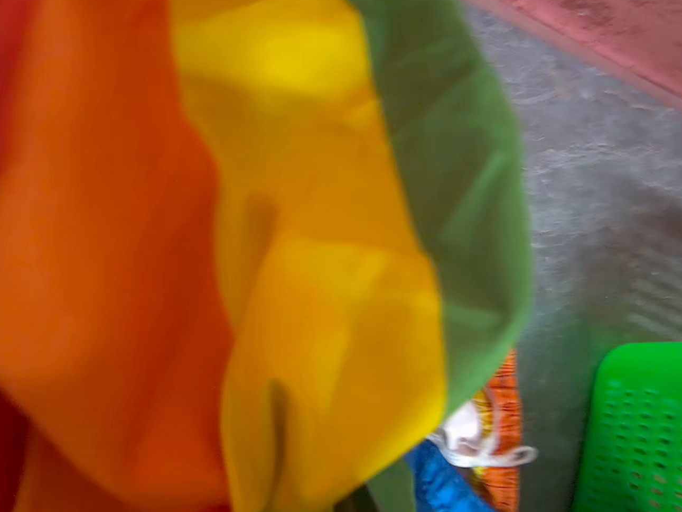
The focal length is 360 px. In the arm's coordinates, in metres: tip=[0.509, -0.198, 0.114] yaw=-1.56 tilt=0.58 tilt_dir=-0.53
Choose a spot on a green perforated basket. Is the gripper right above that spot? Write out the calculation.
Green perforated basket: at (671, 445)
Spot straight below the gripper: (229, 370)
Offset right in the picture ≈ 0.266 m
Offset up in the picture ≈ -0.052 m
Picture right, in the arm's axes = (cos(yaw), sin(yaw)) = (cos(-1.56), sin(-1.56)) = (0.011, -1.000)
Picture up, in the arm's axes = (-sin(yaw), cos(yaw)) = (1.000, 0.011)
Move = offset right × picture right + offset up × picture up = 0.266 × (0.011, -1.000) + (-0.052) × (1.000, 0.011) = (-0.049, -0.267) m
New position = tip + move = (0.509, -0.198) + (-0.049, -0.267) = (0.460, -0.465) m
Length of the move = √((-0.049)² + (-0.267)²) = 0.271 m
Lined up (within 0.02 m)? 0.271 ≥ 0.02, so no
